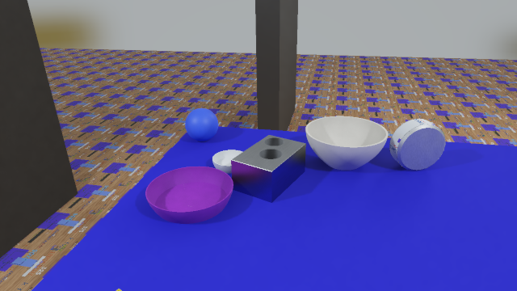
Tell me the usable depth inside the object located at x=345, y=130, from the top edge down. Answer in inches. 2.4
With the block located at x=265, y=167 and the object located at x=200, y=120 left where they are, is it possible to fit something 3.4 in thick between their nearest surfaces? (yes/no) yes
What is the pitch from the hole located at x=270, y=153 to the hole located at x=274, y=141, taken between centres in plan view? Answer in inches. 1.8
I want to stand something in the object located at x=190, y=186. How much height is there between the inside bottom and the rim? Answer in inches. 0.9
